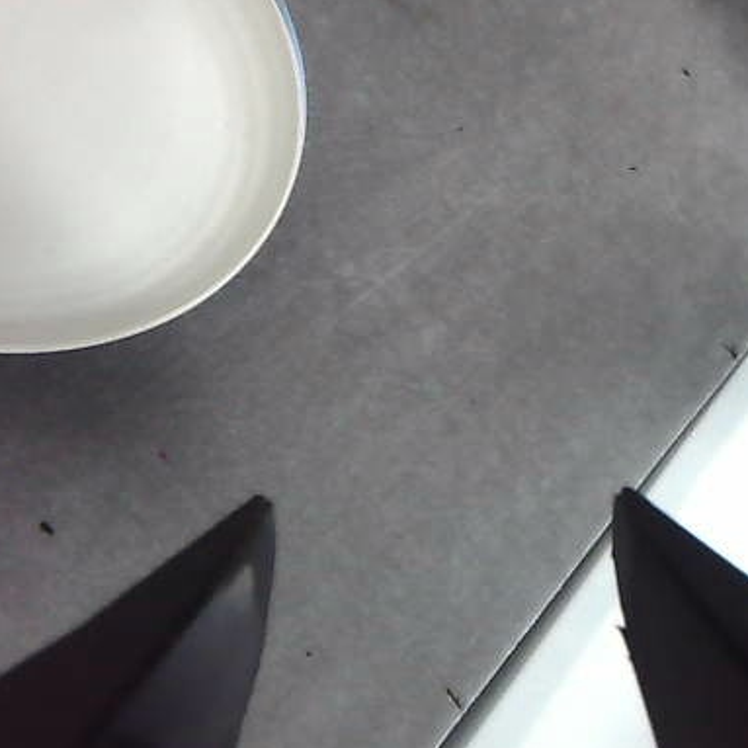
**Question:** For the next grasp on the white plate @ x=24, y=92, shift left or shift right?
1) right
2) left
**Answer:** 2)

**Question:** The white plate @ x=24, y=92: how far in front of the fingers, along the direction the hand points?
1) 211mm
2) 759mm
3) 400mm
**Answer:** 1)

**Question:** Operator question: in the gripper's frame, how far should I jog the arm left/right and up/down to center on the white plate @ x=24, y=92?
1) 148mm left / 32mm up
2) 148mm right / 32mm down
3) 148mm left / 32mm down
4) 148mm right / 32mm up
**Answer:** 1)

